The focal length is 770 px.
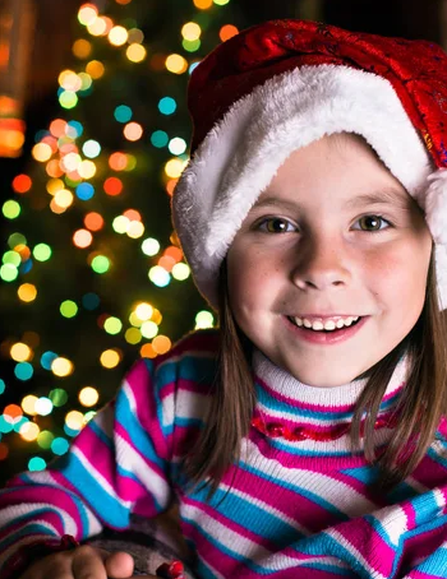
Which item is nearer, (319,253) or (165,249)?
(319,253)

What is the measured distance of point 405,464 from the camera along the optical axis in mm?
955

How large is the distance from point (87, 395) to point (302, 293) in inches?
62.7

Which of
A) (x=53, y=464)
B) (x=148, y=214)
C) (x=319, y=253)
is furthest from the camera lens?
(x=148, y=214)

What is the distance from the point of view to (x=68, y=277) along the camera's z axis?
2.39 m

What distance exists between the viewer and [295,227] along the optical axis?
0.96 metres

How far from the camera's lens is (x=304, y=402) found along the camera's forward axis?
1022 mm

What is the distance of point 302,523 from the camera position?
1.01m

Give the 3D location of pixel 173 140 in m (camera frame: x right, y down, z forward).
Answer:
(-0.16, -0.46, 2.39)

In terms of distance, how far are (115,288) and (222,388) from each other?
52.4 inches

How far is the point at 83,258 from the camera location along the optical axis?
238cm

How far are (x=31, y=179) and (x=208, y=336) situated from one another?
1.38m

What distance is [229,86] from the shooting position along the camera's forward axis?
992 mm

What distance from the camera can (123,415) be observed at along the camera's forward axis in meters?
1.14

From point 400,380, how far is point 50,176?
165 cm

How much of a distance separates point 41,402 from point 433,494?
1.78 meters

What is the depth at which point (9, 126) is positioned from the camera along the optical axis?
3.17 m

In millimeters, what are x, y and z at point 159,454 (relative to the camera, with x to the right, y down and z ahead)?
(-97, 248, 1151)

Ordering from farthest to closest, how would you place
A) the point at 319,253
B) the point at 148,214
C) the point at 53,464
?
the point at 148,214, the point at 53,464, the point at 319,253

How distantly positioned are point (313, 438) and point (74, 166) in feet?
5.24

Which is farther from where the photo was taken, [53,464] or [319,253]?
[53,464]

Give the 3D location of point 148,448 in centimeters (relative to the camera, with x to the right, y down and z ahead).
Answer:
(-11, 24, 115)

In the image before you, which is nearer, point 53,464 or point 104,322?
point 53,464
